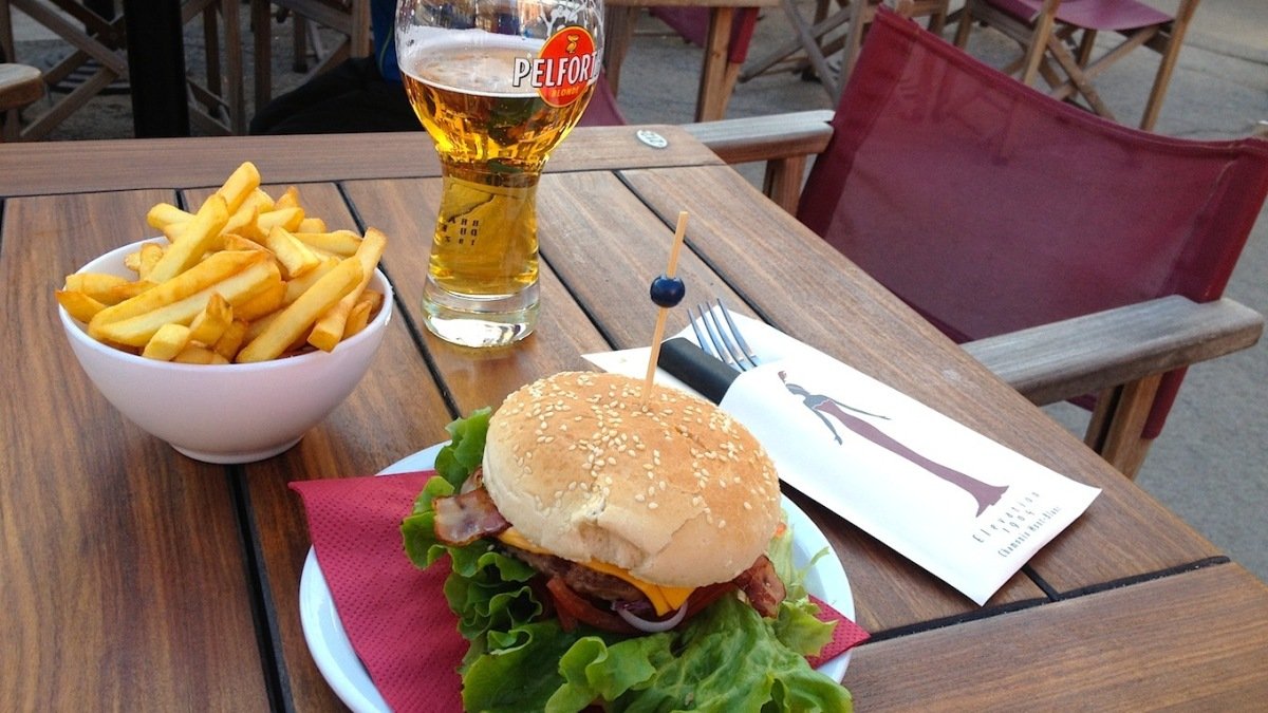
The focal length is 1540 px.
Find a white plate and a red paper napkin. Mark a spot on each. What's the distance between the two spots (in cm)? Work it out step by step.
White plate: pixel (368, 694), depth ≈ 57.8 cm
Red paper napkin: pixel (407, 593), depth ≈ 62.9 cm
Difference across the image ≈ 3.1 cm
Depth difference = 62.9 - 57.8 = 5.1 cm
Straight-line distance = sqrt(difference across the image^2 + depth difference^2) = sqrt(3.1^2 + 5.1^2) = 6.0 cm
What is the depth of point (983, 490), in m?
0.731
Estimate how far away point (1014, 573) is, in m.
0.689
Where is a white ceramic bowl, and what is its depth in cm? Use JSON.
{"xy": [226, 389], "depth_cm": 63.3}
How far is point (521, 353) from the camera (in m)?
0.810
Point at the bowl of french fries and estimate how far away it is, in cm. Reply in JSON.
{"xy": [230, 323], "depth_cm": 63.5}
